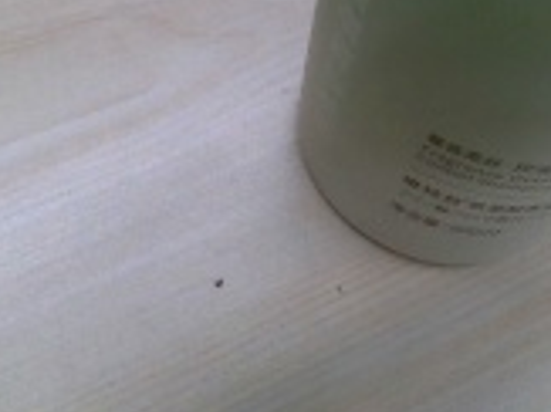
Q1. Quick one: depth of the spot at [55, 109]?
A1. The range from the camera to the spot at [55, 109] is 197 mm.

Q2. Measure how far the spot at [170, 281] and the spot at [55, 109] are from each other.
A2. Measured in 3D, the distance from the spot at [170, 281] to the spot at [55, 109] is 58 mm.

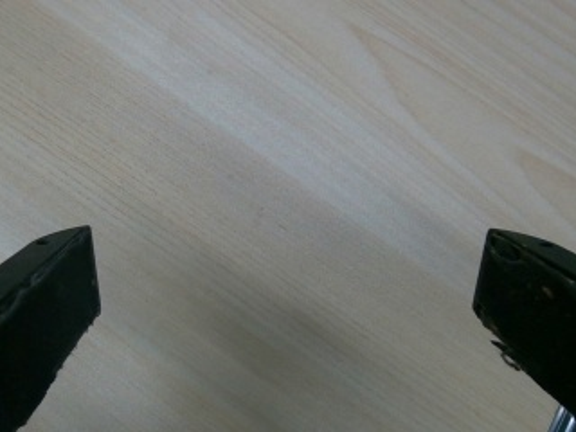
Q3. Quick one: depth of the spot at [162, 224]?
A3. The range from the camera to the spot at [162, 224] is 137 mm.

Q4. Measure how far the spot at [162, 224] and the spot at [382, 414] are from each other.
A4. Measured in 3D, the distance from the spot at [162, 224] to the spot at [382, 414] is 103 mm.

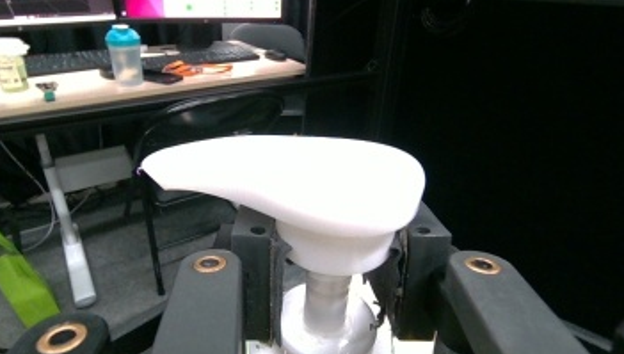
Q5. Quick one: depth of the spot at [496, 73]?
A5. The range from the camera to the spot at [496, 73] is 1108 mm.

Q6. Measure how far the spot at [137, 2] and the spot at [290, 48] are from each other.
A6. Measured in 3D, the distance from the spot at [137, 2] to the spot at [290, 48] is 805 mm.

